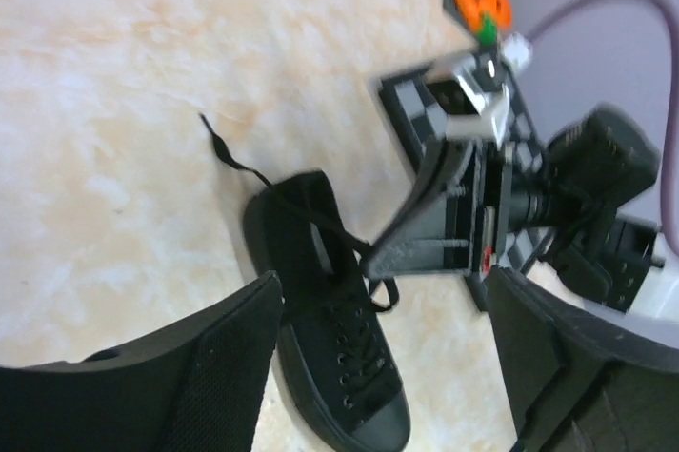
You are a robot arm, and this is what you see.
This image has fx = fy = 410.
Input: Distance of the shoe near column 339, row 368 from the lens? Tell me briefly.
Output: The distance from the camera to the shoe near column 339, row 368 is 322 mm.
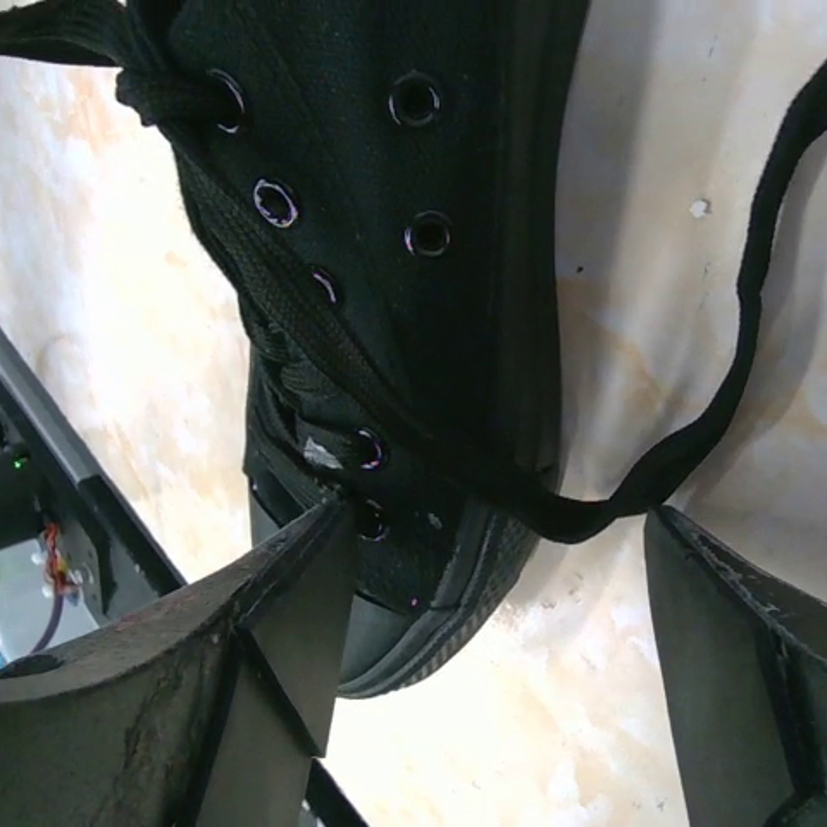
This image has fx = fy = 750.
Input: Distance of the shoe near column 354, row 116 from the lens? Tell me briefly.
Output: The distance from the camera to the shoe near column 354, row 116 is 110 mm.
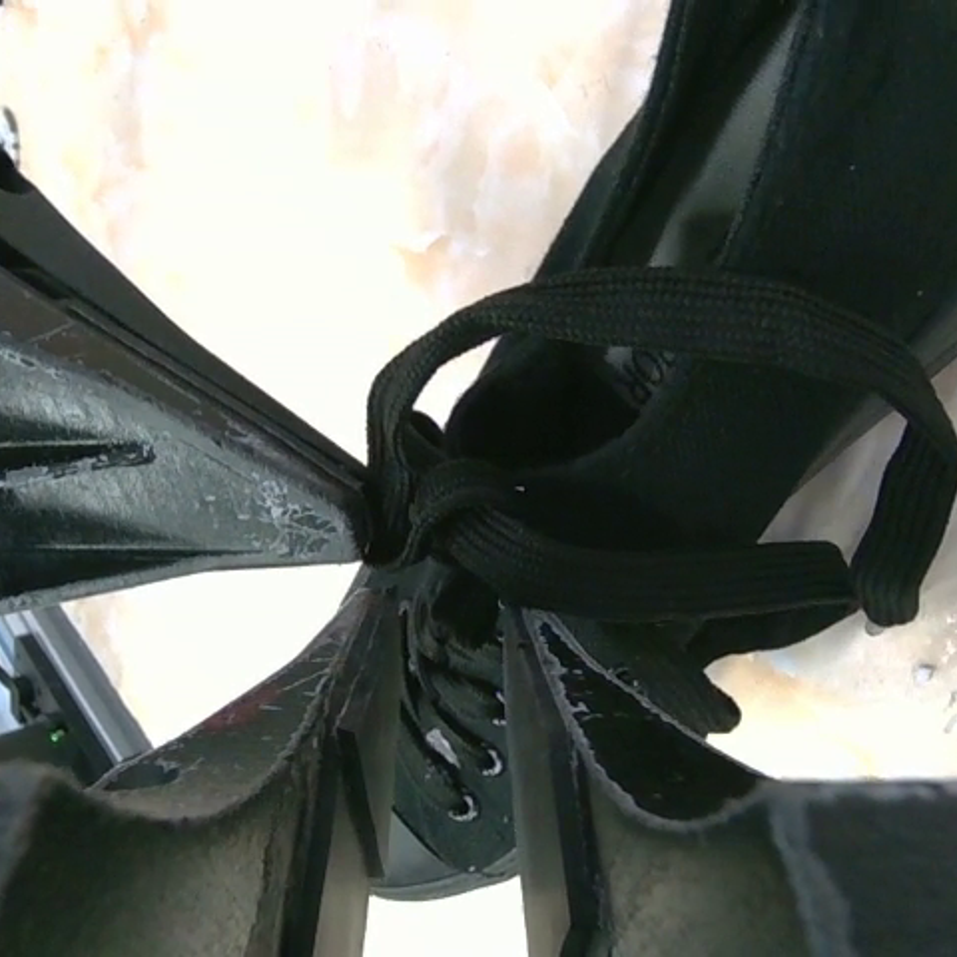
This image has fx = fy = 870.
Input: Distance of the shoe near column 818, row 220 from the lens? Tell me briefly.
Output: The distance from the camera to the shoe near column 818, row 220 is 113 mm.
